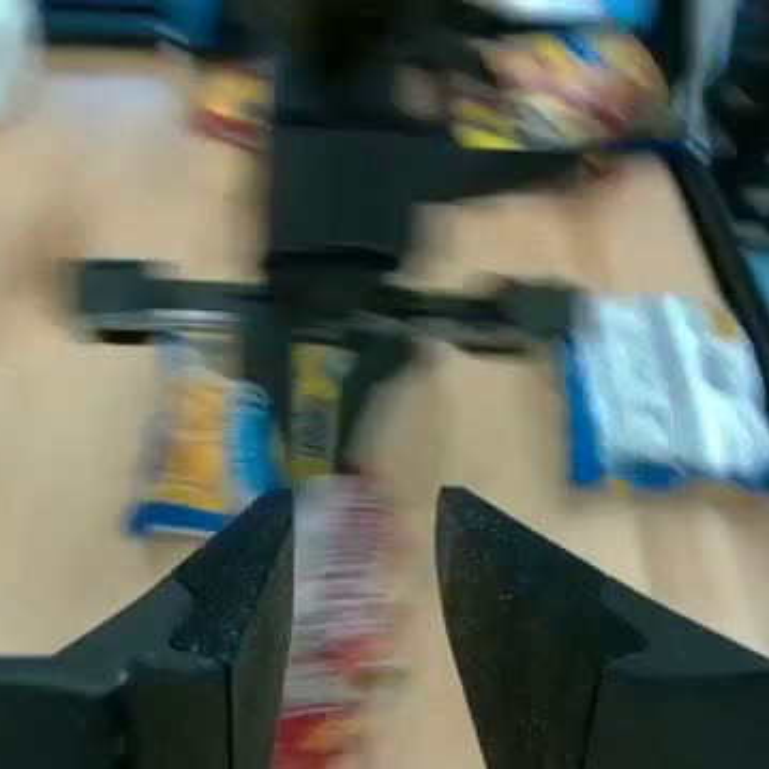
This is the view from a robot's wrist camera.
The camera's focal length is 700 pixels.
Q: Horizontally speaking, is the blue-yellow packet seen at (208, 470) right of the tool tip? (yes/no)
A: no
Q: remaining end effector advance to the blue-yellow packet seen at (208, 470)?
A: 0.20 m in the pointing direction.
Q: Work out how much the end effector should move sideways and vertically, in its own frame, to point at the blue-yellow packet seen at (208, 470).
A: It's 0.05 m left and 0.09 m down in the gripper's frame.
